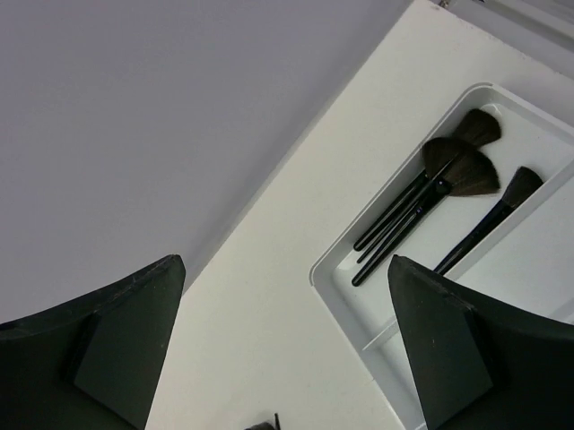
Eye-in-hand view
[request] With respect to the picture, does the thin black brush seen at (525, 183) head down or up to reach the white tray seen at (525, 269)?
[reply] down
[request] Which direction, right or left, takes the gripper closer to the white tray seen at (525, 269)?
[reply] right
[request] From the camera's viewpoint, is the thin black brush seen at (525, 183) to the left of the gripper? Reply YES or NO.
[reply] NO
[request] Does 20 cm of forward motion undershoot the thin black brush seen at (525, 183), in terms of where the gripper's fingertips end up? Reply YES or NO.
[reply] NO
